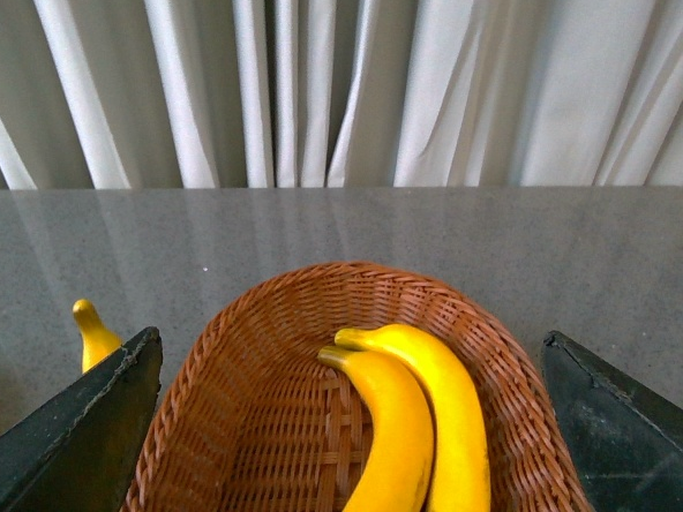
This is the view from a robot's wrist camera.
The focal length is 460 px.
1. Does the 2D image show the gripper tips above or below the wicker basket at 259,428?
The gripper tips appear above the wicker basket at 259,428 in the 2D image.
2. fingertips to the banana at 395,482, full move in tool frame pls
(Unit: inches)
Move the gripper 1.5 in right, 6.8 in down and 3.0 in forward.
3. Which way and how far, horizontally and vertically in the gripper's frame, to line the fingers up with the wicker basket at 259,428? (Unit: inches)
You'd move 1.9 in left and 8.5 in down.
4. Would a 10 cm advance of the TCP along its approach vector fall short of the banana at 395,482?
No
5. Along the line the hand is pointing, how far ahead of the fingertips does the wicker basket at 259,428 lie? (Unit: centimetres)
Approximately 14.4 cm.
